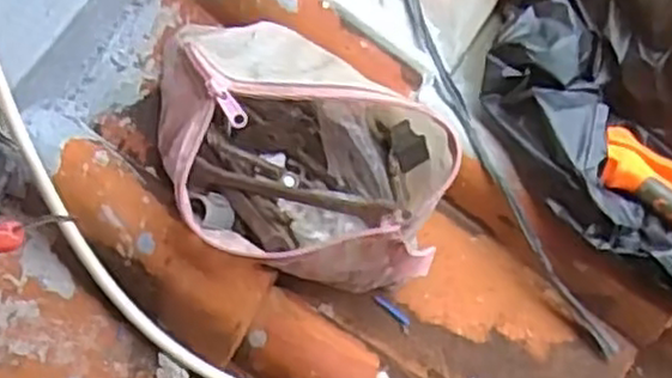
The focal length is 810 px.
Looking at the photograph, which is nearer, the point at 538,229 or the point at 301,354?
the point at 301,354

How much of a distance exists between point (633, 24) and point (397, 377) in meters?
0.299

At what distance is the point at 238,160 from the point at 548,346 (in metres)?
0.259

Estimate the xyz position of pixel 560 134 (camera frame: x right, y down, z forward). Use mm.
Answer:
(149, -36, 544)

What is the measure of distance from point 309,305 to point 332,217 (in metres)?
0.069

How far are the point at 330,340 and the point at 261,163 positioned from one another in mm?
122

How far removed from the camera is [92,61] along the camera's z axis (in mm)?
555

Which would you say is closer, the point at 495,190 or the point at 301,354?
the point at 301,354

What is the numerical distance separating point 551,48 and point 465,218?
136 millimetres

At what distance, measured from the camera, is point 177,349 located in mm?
519

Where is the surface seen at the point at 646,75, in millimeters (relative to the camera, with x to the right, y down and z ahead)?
(224, -82, 593)

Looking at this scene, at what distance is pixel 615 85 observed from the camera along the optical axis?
0.610m

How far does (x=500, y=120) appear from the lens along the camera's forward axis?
0.575m

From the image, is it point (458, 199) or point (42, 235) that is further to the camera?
point (458, 199)

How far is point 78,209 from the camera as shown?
0.502 m

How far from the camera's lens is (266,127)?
1.763 ft

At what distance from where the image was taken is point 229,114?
1.614 ft

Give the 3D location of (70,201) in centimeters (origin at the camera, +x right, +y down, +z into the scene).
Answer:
(-16.6, 0.8, 50.3)

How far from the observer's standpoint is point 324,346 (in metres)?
0.522

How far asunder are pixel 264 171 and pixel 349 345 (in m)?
0.126

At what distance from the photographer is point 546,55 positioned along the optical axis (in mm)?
561
